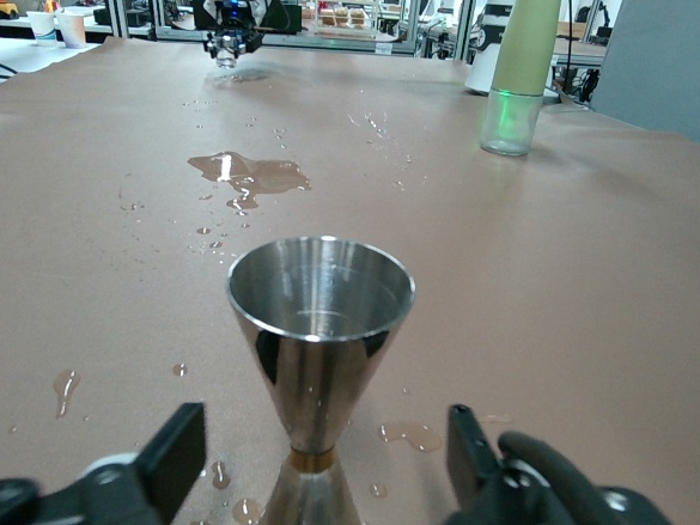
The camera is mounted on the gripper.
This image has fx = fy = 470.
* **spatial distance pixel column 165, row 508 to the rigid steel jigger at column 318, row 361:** 0.063m
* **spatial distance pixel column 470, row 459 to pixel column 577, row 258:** 0.323m
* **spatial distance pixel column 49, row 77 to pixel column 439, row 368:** 1.001m
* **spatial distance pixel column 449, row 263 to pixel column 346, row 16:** 2.345m
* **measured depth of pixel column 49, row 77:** 0.906m
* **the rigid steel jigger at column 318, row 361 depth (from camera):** 0.105m
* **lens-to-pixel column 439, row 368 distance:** 0.264m
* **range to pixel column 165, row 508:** 0.124m
